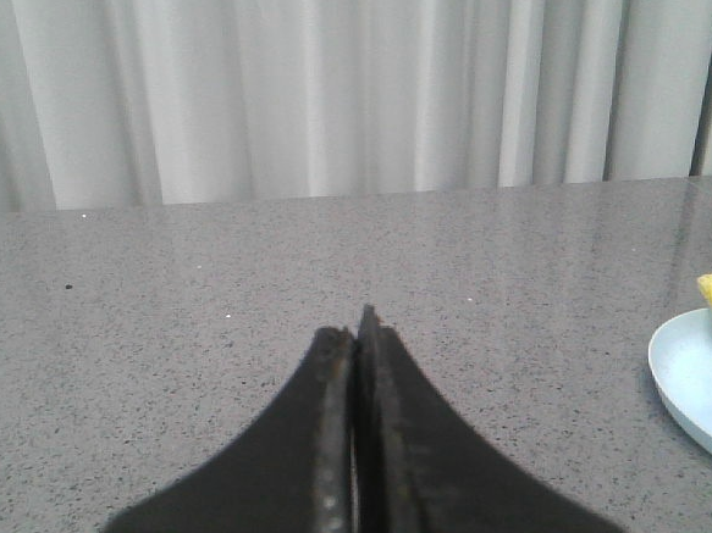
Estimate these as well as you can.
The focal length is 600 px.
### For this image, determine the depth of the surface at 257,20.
It's about 67.8 centimetres away.

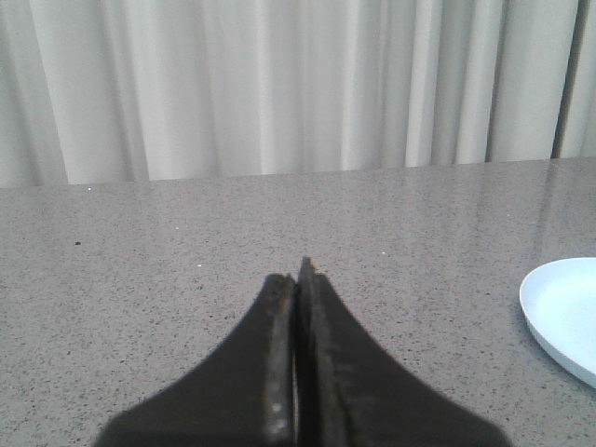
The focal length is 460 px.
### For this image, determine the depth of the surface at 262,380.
It's about 6.9 centimetres away.

